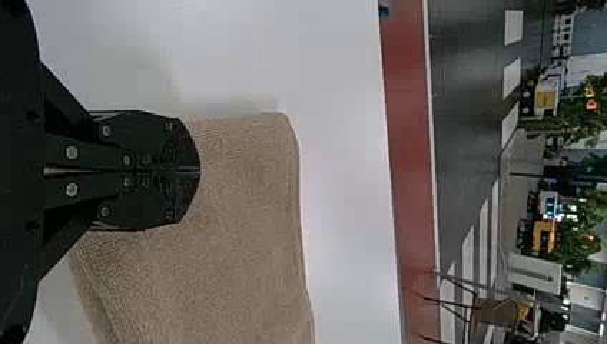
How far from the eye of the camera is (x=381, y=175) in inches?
17.78

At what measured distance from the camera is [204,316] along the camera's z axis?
218 millimetres

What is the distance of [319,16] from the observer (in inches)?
12.76

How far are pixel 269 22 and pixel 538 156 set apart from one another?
9.411m

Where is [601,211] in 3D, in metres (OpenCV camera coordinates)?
(9.360, 1.275, 9.642)

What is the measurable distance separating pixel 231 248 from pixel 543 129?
29.929 ft

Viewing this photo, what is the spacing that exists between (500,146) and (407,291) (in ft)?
14.837

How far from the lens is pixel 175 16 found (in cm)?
21.2

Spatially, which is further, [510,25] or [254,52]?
[510,25]

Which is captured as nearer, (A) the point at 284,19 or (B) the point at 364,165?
(A) the point at 284,19

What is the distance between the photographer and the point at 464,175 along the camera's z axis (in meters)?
4.065

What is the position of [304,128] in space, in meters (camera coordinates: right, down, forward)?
(0.001, -0.044, 0.322)

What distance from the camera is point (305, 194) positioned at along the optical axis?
33.2 cm

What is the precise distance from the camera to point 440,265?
3.515m

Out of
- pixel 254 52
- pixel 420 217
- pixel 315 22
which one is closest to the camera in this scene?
pixel 254 52

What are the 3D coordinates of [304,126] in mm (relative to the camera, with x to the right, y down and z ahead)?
(1, -45, 321)

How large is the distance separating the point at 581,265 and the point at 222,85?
11219 millimetres

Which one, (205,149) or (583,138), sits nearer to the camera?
(205,149)

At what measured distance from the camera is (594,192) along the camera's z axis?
9703 millimetres

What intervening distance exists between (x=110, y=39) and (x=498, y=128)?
6710mm

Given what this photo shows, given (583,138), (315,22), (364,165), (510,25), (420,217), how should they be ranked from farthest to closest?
(583,138), (510,25), (420,217), (364,165), (315,22)

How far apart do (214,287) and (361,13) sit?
13.60 inches

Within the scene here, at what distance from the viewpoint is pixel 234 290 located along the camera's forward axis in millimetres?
236
